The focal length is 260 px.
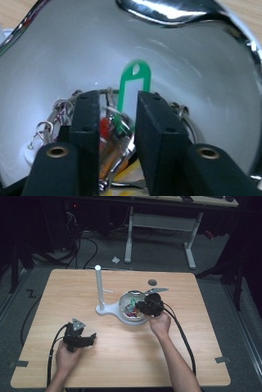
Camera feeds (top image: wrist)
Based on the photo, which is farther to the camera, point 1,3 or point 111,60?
point 1,3

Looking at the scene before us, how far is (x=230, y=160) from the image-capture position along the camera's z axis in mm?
72

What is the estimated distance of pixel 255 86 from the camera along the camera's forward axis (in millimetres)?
98

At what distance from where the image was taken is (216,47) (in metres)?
0.112

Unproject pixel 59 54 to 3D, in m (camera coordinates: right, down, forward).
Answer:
(-0.044, -0.026, 0.152)

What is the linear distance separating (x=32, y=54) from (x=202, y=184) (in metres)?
0.116

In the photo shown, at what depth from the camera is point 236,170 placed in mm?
67

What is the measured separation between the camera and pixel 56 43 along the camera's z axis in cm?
14.7

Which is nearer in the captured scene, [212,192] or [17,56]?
[212,192]

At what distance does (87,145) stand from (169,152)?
0.025 m

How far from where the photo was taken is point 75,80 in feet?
0.529

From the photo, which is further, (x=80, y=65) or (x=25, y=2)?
(x=25, y=2)

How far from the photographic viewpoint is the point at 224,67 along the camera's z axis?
4.54 inches

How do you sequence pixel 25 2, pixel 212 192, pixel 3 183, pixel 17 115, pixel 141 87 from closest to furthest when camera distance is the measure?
pixel 212 192 → pixel 3 183 → pixel 17 115 → pixel 141 87 → pixel 25 2

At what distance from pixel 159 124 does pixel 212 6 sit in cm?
4.8

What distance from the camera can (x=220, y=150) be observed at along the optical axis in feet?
0.250

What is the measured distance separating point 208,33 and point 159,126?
0.048 meters

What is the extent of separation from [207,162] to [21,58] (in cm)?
11.1

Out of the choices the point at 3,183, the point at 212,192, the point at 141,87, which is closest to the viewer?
the point at 212,192

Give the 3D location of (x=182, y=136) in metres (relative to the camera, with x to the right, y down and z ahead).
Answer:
(0.015, 0.012, 0.078)

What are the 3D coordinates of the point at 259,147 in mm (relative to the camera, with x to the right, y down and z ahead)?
(43, 17, 92)

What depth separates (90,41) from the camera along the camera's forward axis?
15.3 centimetres
